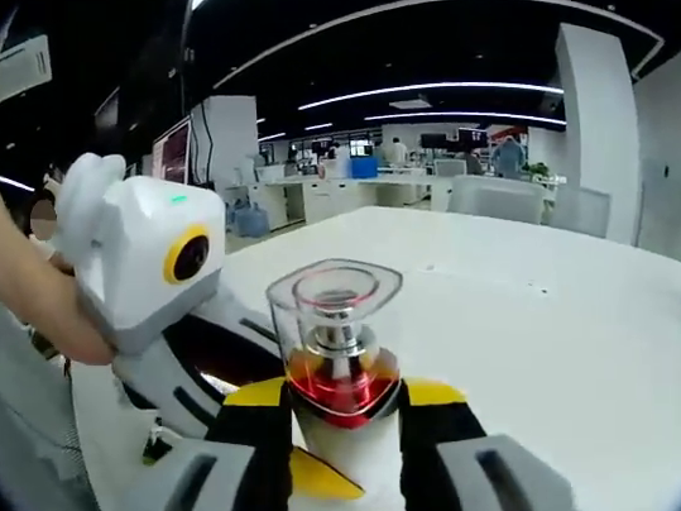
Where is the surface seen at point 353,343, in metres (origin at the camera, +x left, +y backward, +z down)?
(-0.004, -0.083, 0.029)

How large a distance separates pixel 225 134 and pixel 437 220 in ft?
13.461

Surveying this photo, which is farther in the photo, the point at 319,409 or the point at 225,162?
the point at 225,162

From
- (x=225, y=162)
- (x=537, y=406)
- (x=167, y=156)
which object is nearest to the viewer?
(x=537, y=406)

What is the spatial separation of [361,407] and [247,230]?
11.959 ft

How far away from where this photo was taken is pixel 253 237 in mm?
3455

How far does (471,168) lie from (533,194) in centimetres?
243.8

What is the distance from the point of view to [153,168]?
68.1cm

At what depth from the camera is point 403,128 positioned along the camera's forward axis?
5.091 metres

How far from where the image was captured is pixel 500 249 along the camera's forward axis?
557 mm

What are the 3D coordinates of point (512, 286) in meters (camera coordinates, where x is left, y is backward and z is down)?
(-0.298, -0.390, 0.052)

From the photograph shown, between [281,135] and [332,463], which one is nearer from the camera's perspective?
[332,463]

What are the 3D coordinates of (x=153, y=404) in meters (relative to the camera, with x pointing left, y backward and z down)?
(0.082, -0.080, 0.064)

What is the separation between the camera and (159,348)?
98 mm

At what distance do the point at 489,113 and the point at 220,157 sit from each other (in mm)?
5083

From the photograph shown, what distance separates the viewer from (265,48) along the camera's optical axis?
259.3cm

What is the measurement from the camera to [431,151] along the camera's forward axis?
4.527 meters

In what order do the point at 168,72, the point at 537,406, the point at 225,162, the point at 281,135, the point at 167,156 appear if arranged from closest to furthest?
1. the point at 537,406
2. the point at 168,72
3. the point at 167,156
4. the point at 225,162
5. the point at 281,135

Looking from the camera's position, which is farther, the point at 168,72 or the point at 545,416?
the point at 168,72

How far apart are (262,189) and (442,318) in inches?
140.58

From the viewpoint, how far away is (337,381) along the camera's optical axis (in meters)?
0.083

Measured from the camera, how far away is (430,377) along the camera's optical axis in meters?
0.236

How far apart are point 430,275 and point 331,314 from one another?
418mm
